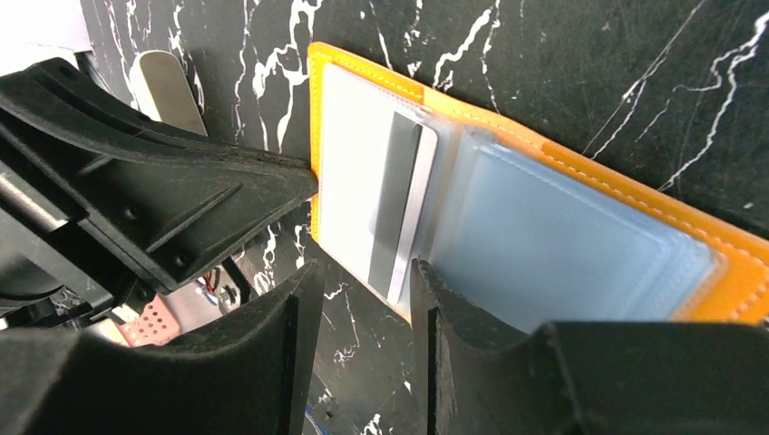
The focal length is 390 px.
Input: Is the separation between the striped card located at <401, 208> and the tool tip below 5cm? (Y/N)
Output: Y
